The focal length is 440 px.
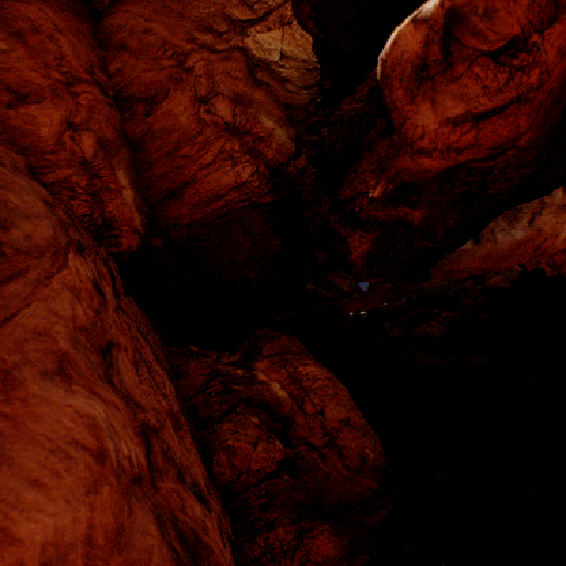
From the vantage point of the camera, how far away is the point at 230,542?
11.1 metres

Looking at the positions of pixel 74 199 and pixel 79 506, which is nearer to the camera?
pixel 79 506

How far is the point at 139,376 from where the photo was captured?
11.1 meters

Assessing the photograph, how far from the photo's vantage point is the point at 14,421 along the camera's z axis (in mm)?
7071

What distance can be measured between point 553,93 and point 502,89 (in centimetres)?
168

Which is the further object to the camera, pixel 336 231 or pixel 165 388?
pixel 336 231

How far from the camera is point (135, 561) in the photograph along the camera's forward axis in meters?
7.25

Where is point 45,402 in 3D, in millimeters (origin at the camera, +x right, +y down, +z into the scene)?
(-4334, 2147, 7649)

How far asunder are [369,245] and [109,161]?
925 cm

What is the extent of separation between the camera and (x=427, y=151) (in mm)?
9876

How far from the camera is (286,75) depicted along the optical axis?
17.2 metres

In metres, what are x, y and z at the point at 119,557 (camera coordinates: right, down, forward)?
(-2.67, 4.35, 7.13)

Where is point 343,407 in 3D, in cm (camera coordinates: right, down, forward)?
(178, 382, 1444)

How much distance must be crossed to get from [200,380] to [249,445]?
251cm

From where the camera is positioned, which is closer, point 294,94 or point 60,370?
point 60,370

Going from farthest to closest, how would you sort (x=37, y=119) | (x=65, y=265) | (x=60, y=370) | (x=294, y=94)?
(x=294, y=94), (x=37, y=119), (x=65, y=265), (x=60, y=370)

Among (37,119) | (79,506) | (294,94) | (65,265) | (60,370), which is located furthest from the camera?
(294,94)

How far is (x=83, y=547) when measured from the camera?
6752 millimetres

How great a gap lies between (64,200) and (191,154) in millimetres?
4658

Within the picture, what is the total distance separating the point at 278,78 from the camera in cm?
1694

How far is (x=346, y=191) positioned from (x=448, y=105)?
3395 mm

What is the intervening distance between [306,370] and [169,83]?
36.2ft

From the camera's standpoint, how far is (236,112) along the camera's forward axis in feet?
50.8
